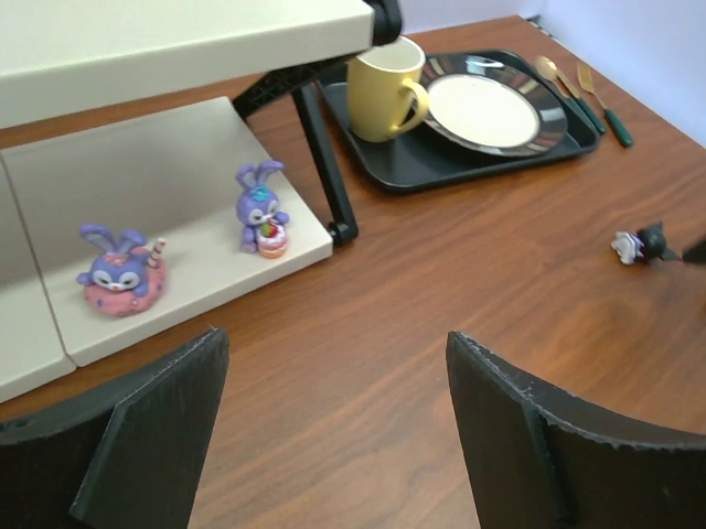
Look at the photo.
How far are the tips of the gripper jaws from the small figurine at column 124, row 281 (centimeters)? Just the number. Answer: 22.1
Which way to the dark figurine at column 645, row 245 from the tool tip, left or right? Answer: right
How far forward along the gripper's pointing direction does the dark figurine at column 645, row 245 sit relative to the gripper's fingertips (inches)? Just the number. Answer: 9.5
